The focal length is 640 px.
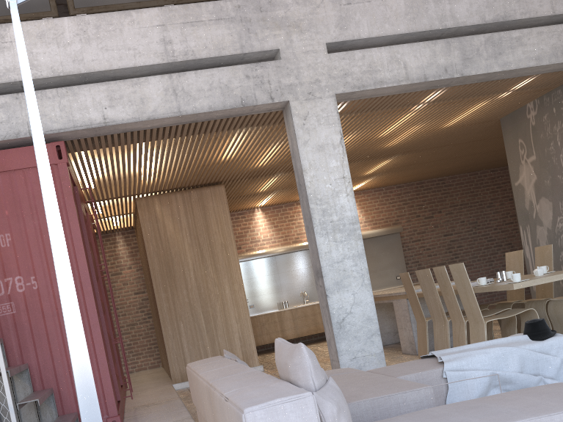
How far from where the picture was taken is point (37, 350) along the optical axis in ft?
20.8

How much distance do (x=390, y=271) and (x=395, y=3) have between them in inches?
331

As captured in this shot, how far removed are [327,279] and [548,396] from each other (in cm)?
383

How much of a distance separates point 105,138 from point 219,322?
4.09 meters

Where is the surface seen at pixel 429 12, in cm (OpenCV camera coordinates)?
(166, -219, 779)

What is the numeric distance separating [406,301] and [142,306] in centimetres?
708

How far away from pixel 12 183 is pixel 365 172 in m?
8.01

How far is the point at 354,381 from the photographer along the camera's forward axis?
4.86 m

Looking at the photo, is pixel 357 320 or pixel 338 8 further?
pixel 338 8

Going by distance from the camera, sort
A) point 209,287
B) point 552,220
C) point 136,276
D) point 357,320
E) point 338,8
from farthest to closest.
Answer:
point 136,276 → point 209,287 → point 552,220 → point 338,8 → point 357,320

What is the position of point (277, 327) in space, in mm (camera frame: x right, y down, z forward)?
(-73, 2494, 13672)

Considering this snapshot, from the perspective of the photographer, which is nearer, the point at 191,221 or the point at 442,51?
the point at 442,51

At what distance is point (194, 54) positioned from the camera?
7.09 metres

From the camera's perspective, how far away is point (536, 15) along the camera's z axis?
8089mm

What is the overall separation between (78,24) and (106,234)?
796cm

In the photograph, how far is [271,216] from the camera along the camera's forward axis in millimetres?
15162

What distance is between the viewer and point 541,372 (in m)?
5.06

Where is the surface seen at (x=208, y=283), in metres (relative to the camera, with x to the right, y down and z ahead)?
(-1.22, 1.20, 10.61)

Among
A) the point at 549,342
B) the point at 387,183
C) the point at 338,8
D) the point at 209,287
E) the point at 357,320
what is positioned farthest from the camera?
the point at 387,183

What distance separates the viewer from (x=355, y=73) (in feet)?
24.5

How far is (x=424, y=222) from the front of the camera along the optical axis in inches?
630

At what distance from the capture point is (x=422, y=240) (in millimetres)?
15916

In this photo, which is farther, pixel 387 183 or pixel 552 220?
pixel 387 183
